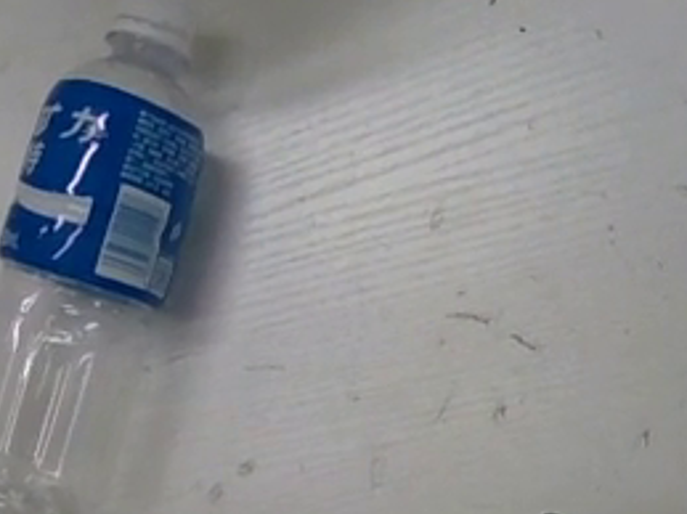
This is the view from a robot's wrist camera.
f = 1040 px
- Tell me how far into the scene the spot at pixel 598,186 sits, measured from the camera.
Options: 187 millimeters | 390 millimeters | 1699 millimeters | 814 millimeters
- 390 millimeters
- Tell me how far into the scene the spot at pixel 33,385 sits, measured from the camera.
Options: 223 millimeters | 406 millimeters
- 406 millimeters
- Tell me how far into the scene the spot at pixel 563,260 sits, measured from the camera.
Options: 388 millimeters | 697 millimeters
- 388 millimeters
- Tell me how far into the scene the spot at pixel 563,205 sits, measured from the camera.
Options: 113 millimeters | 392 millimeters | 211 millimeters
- 392 millimeters
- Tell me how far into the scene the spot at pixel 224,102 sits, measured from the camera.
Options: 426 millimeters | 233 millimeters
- 426 millimeters
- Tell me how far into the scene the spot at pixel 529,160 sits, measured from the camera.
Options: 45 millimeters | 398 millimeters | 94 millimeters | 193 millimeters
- 398 millimeters
